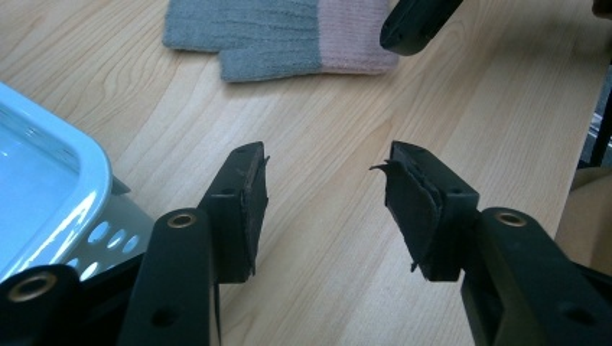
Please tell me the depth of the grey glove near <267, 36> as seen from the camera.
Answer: 214 millimetres
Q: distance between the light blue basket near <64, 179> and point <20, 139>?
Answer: 34 millimetres
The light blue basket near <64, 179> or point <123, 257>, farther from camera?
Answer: the light blue basket near <64, 179>
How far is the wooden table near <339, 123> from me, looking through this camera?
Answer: 203 millimetres
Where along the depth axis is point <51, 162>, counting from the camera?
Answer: 170 millimetres
